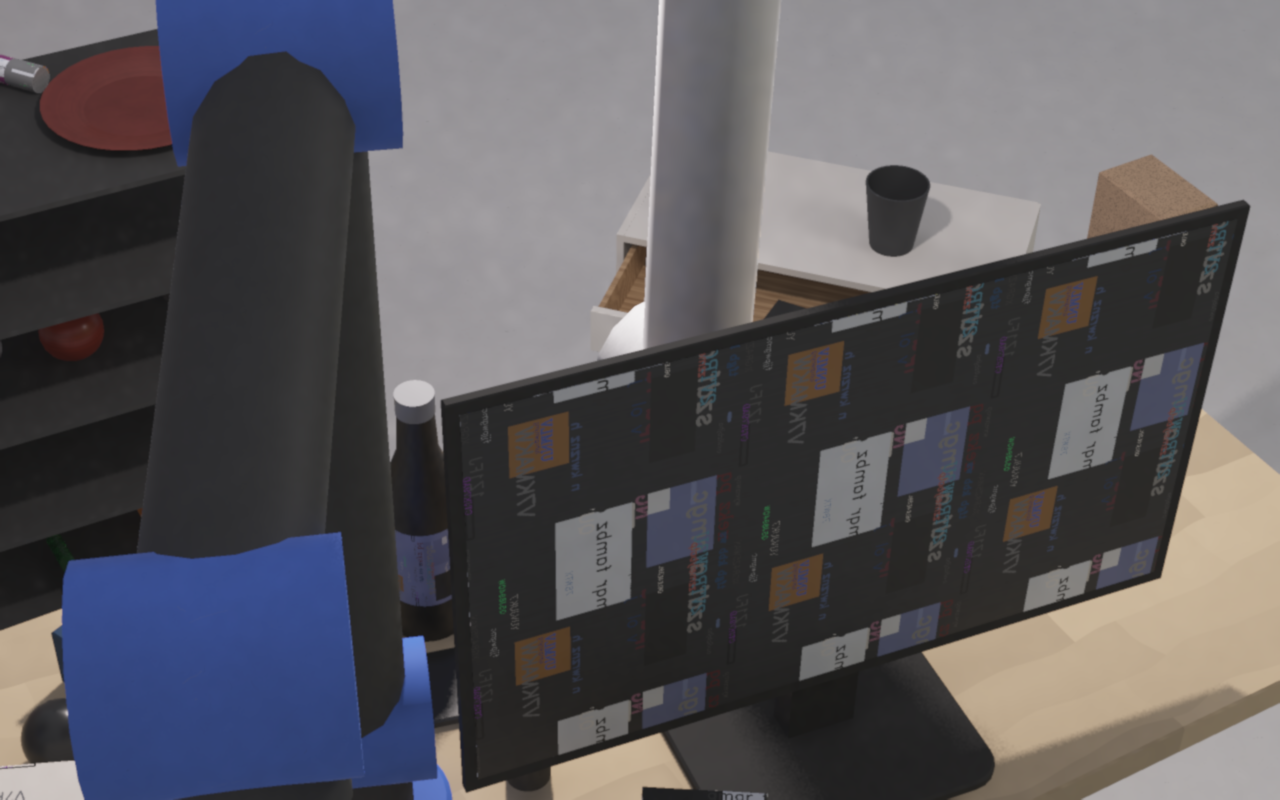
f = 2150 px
Is it the bottle located at (420,516) or the spot at (72,63) that's farther from the camera?
Answer:
The spot at (72,63).
what depth is the spot at (917,632) at
Answer:
1.58 meters.
How far away does the spot at (759,307) sit from the point where this was shot?
Answer:
3.00 meters.
depth of the monitor located at (824,515)
Answer:
1.46 meters.
